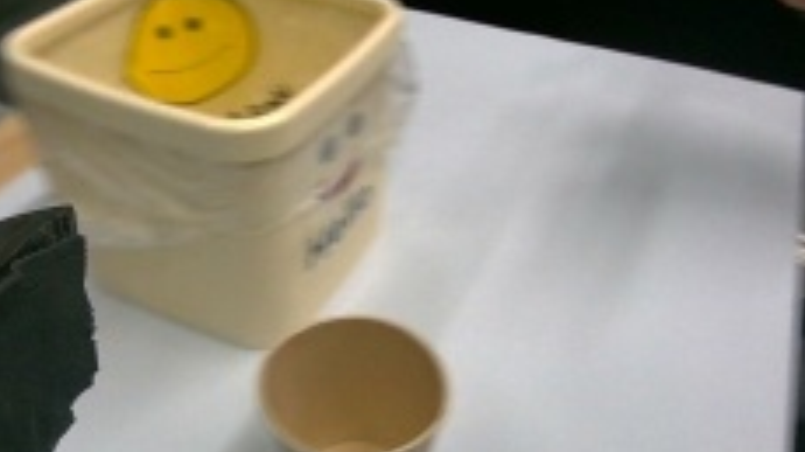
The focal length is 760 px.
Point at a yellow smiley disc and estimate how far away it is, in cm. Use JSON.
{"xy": [190, 47], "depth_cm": 46.9}
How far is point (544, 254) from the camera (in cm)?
47.5
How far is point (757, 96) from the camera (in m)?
0.627
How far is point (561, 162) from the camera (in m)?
0.552
